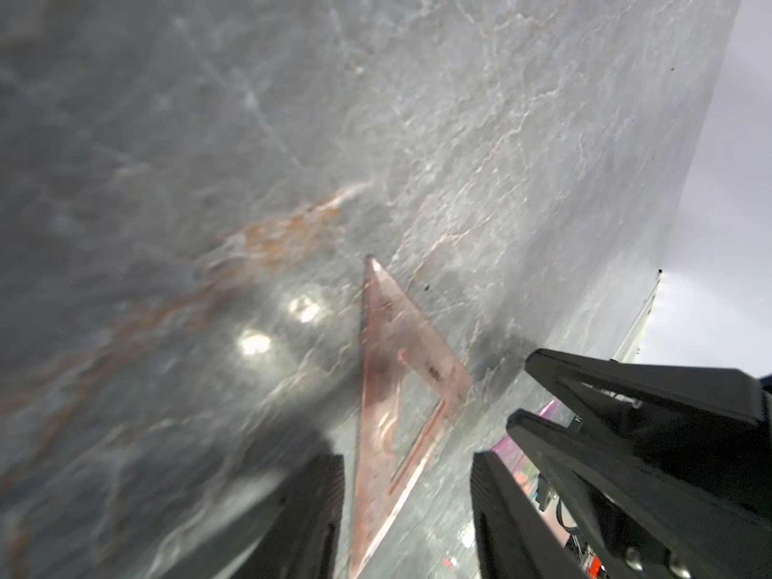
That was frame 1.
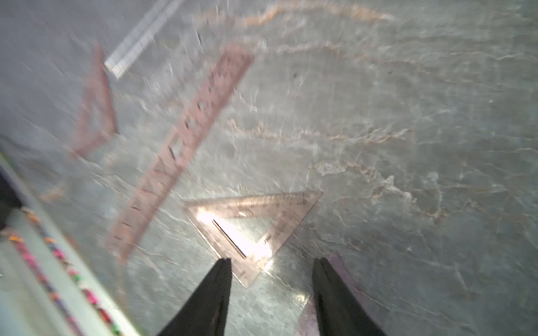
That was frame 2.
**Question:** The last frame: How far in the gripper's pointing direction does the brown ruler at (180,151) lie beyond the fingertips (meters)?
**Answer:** 0.095 m forward.

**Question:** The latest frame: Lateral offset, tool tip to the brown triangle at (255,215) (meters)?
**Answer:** Looks like 0.011 m to the left.

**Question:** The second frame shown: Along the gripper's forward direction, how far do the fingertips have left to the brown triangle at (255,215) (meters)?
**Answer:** Around 0.053 m to go.

